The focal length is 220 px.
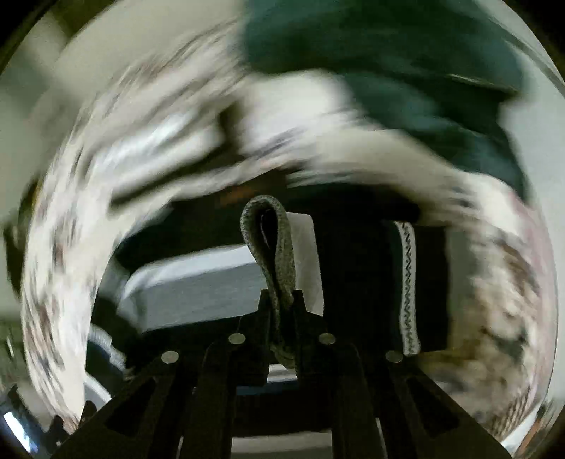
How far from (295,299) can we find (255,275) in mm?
48

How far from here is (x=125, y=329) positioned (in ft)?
0.484

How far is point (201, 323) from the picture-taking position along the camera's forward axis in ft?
0.460

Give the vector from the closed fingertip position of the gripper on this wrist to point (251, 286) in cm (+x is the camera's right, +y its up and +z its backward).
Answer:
(-1.9, 0.4, -1.2)

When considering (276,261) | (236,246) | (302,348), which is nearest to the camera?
(302,348)

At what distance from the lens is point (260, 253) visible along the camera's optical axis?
0.112 metres

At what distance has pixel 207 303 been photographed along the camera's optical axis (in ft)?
0.472

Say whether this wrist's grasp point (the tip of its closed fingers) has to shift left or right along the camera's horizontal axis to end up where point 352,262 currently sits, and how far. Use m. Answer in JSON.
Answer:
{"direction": "right", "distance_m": 0.050}

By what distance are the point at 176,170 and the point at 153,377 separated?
17.4 centimetres

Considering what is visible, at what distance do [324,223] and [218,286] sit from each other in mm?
85

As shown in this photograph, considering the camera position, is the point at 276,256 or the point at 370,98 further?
the point at 370,98

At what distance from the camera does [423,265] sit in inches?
5.47

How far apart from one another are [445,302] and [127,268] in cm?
27.1

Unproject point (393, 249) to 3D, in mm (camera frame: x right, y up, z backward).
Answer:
(83, -8, -142)

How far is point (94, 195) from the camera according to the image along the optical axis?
17.6 centimetres

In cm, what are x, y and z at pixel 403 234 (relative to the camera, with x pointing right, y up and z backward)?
(9.1, 0.2, -14.1)

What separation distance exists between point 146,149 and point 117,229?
0.288 feet

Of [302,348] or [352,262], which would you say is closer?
[302,348]

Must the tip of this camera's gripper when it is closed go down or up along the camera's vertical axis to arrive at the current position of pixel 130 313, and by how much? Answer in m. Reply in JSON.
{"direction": "down", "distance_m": 0.029}

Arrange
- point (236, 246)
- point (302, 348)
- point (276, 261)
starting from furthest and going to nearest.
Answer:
point (236, 246) → point (276, 261) → point (302, 348)

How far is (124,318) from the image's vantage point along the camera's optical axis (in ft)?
0.493

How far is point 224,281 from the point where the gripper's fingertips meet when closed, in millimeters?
42

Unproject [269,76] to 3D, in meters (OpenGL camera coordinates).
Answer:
(-0.009, 0.161, -0.174)

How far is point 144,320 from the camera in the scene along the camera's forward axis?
5.82 inches

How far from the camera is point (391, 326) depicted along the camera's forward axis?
130 mm

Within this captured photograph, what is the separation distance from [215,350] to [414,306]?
0.140 metres

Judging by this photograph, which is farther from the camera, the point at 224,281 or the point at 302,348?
the point at 224,281
